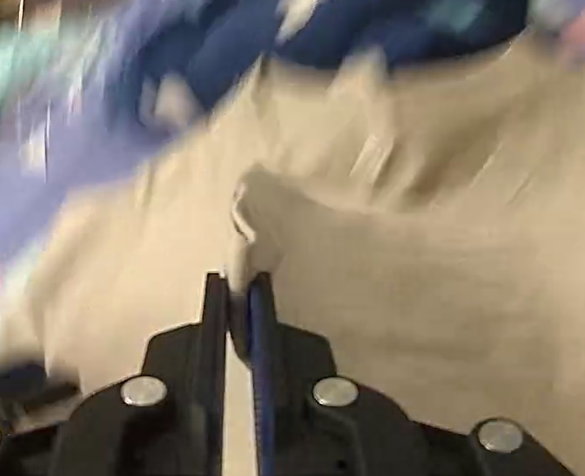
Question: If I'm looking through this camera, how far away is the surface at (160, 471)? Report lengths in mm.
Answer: The camera is 72 mm from the surface at (160, 471).

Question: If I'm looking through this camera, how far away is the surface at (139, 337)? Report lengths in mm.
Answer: The camera is 285 mm from the surface at (139, 337).

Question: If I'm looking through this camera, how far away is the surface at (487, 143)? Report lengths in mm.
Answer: The camera is 260 mm from the surface at (487, 143).

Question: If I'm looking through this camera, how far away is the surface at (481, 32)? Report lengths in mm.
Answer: The camera is 299 mm from the surface at (481, 32).

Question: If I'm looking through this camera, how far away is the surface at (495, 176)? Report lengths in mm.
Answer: The camera is 256 mm from the surface at (495, 176).

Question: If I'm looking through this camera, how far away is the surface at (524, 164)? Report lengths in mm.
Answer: The camera is 252 mm from the surface at (524, 164).

